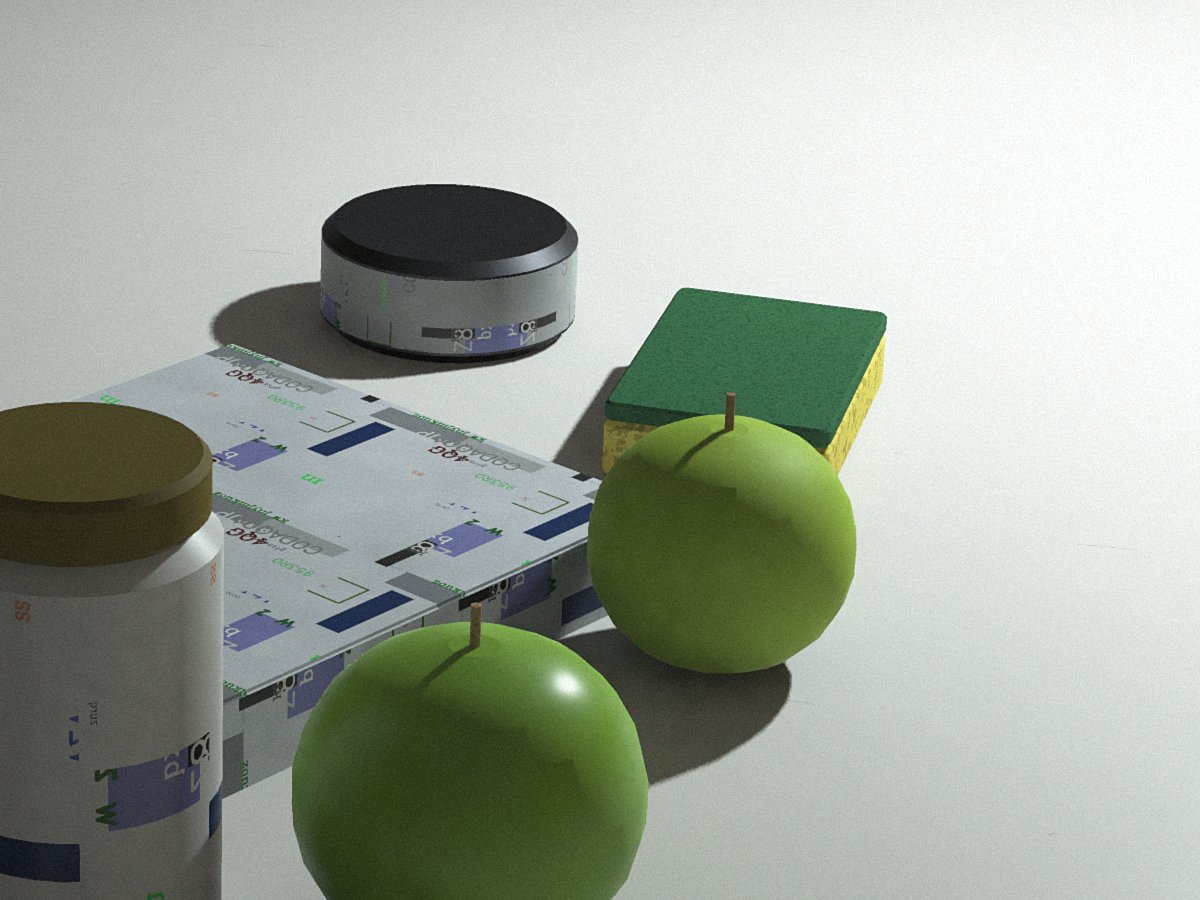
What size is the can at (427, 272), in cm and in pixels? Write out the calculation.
True size: about 8.3 cm
Opposite edges: (321, 271), (576, 275)
Apparent size = sqrt((576 - 321)^2 + (275 - 271)^2) = 255 px
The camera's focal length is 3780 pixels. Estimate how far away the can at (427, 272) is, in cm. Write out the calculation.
Distance = focal length * true size / apparent size = 3780 * 8.3 / 255 = 123.0 cm
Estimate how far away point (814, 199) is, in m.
1.393
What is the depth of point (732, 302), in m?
1.218
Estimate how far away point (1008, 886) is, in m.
0.923
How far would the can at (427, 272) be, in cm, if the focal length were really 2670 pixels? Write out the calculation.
Distance = focal length * true size / apparent size = 2670 * 8.3 / 255 = 86.9 cm
